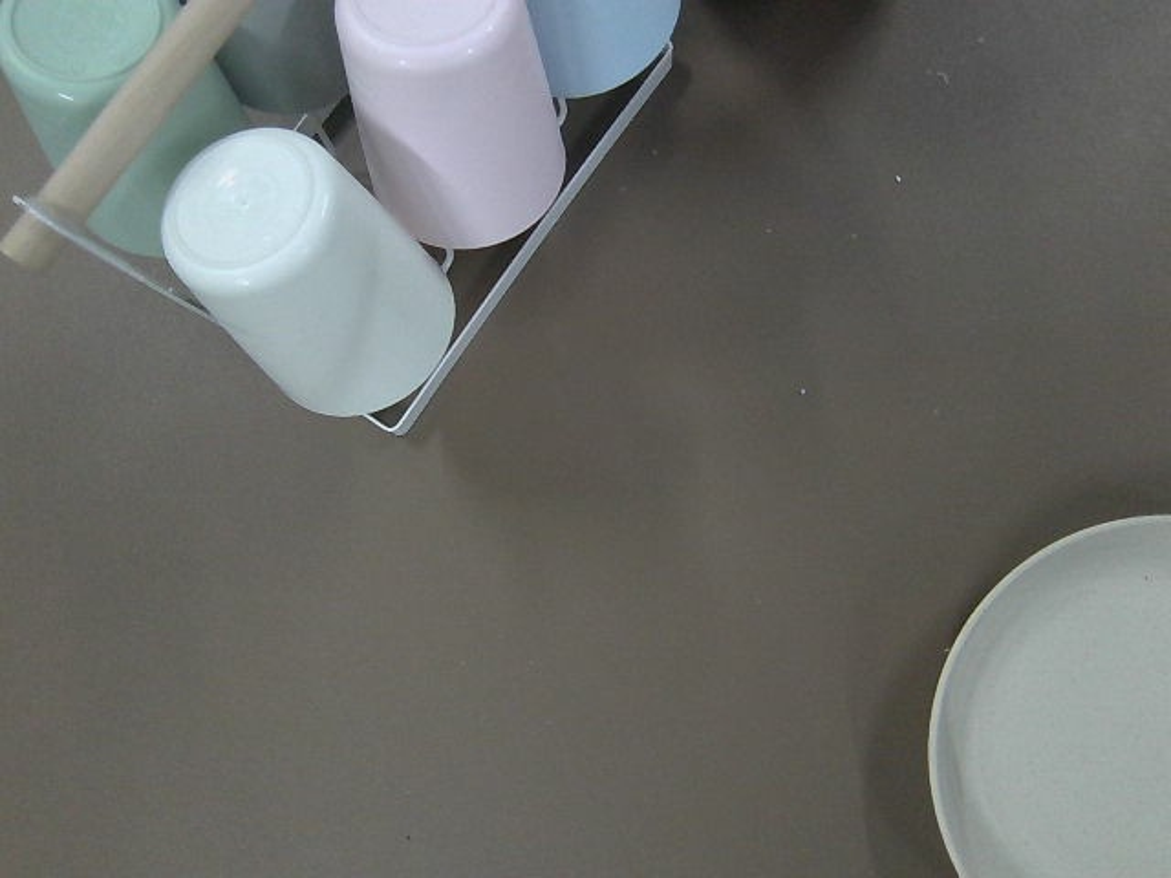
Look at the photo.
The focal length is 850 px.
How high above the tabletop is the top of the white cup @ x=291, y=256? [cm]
approximately 16.5 cm
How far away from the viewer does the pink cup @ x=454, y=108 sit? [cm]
approximately 26.7 cm
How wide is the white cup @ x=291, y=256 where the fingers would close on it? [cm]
approximately 6.2 cm
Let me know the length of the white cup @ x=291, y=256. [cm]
approximately 10.1 cm
